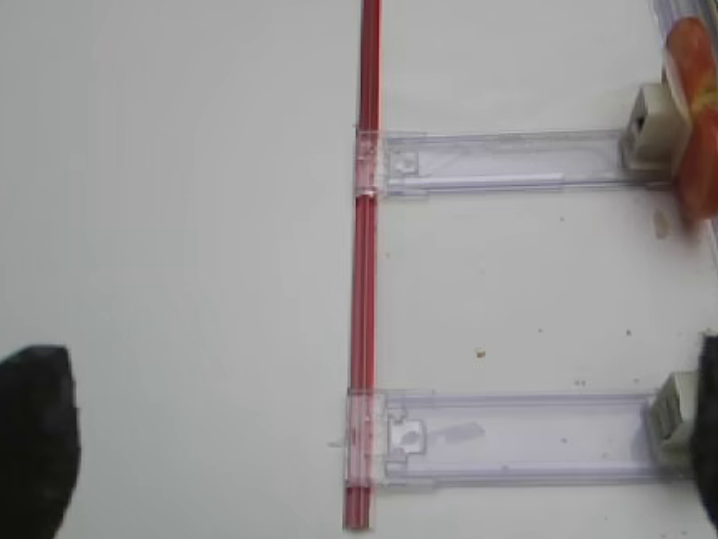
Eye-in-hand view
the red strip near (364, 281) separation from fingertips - 25 cm.
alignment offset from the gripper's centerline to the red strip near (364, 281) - Left 1 cm, then down 10 cm.
